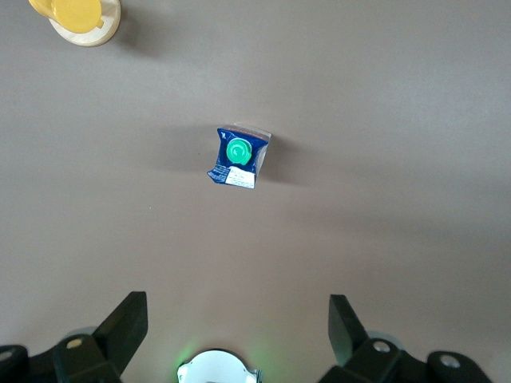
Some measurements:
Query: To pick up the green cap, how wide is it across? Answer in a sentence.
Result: Width-wise, the green cap comes in at 3.2cm.
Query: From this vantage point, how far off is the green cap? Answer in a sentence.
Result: The depth of the green cap is 40.5cm.
